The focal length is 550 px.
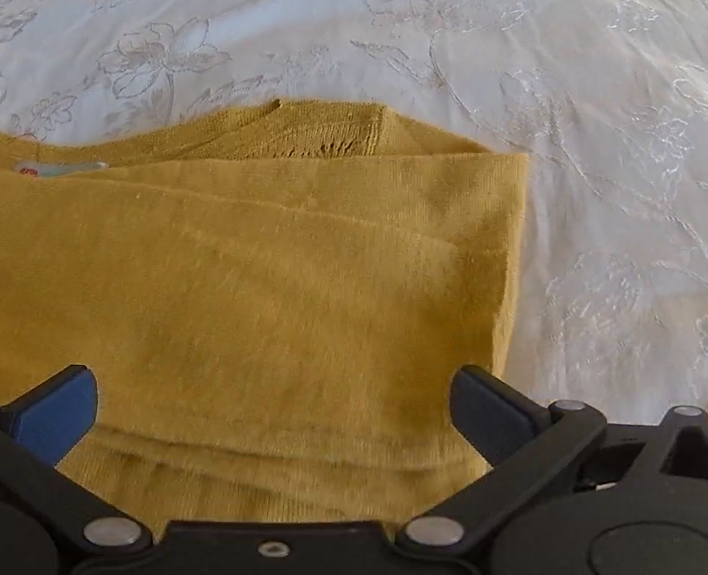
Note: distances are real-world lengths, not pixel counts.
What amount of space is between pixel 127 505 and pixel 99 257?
0.100 metres

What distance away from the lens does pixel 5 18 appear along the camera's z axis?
30.4 centimetres

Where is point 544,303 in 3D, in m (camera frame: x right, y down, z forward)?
(0.072, 0.007, 0.196)

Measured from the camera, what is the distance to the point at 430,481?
159mm

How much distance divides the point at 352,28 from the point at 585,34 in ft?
0.437

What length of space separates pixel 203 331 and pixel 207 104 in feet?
0.392

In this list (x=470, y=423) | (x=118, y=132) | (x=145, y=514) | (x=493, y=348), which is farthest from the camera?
(x=118, y=132)

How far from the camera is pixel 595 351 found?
18.5 centimetres

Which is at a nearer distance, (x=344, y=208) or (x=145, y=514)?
(x=145, y=514)

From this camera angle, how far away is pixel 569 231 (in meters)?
0.209

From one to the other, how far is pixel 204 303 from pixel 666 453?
0.515 ft

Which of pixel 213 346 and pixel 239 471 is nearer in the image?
pixel 239 471

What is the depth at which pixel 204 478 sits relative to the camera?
0.522 ft

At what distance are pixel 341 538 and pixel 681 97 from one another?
0.279 m

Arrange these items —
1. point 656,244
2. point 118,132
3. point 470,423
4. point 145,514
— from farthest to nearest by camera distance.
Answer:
1. point 118,132
2. point 656,244
3. point 145,514
4. point 470,423

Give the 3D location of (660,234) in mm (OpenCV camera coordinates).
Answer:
(131, -20, 204)

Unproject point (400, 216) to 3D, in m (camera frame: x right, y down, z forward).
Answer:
(0.018, -0.027, 0.205)

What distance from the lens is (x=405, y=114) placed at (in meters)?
0.236

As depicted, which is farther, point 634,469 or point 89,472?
point 89,472

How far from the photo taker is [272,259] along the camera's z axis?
19.8cm

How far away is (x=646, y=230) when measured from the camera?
0.205m

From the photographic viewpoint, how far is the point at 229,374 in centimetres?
17.7

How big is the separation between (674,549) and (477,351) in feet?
0.418
